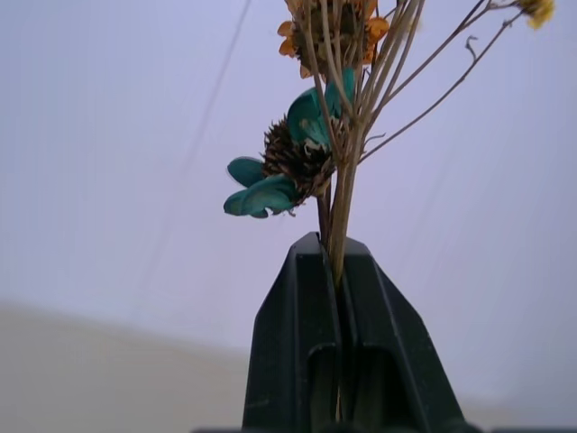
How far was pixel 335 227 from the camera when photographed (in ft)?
0.26

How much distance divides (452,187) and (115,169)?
0.55m

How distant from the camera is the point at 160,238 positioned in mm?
511

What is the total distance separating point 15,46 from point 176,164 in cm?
22.6

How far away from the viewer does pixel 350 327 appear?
0.07m

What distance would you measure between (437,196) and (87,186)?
1.837 feet

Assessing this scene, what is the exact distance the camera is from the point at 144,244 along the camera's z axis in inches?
19.94

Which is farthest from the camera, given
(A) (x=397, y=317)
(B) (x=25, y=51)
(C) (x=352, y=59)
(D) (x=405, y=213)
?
(D) (x=405, y=213)

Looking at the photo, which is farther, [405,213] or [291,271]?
[405,213]

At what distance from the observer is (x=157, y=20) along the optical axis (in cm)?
44.6

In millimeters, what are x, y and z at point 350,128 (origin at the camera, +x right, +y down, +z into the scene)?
(15, -22, 86)

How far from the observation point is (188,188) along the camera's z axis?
0.51m

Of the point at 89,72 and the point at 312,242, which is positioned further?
the point at 89,72

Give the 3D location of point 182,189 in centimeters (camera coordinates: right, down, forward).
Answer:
(-15.2, -4.2, 50.3)

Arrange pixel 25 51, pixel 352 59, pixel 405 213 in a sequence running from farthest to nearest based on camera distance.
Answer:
pixel 405 213, pixel 25 51, pixel 352 59

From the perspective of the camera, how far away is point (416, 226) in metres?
0.64

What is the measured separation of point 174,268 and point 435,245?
46.6 centimetres

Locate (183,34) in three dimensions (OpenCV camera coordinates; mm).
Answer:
(-139, -242, 457)

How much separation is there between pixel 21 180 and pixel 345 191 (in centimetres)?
51.0

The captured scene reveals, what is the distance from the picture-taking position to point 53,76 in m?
0.43

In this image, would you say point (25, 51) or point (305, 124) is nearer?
point (305, 124)

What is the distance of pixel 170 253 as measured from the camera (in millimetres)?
520

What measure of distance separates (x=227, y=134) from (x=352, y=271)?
1.505 ft
